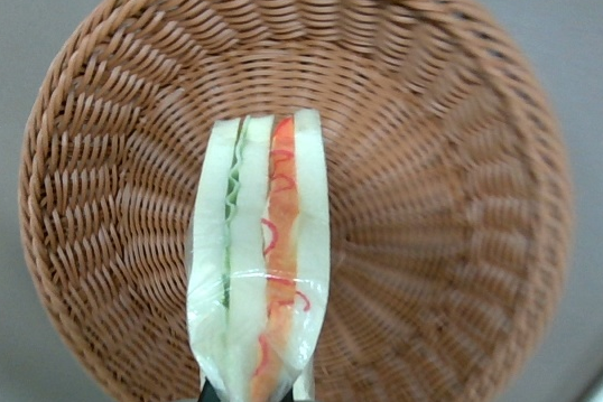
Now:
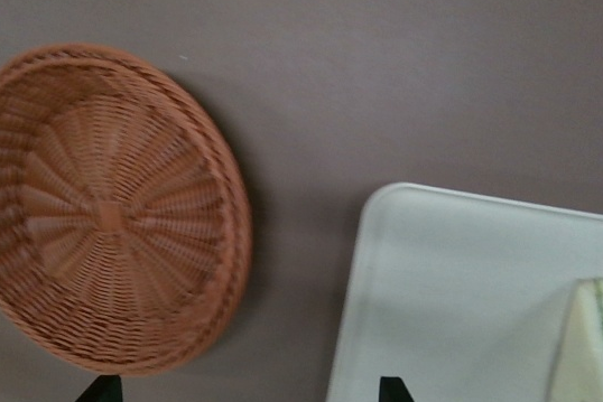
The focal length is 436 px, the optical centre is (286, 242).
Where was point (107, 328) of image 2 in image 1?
hidden
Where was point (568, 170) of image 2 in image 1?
out of view
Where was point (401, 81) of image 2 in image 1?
out of view
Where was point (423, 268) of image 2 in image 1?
out of view
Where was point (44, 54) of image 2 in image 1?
out of view
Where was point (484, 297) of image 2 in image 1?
out of view
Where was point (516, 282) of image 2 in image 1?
out of view
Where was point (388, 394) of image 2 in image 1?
on the gripper
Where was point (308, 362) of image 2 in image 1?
out of view
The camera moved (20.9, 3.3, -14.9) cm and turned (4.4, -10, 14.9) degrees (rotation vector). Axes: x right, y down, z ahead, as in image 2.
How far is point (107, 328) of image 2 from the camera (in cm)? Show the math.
In image 1: hidden, so can't triangulate
Estimated depth ~ 44.1 cm
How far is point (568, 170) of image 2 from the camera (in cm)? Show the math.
In image 1: out of view, so can't triangulate
Estimated depth ~ 33.2 cm
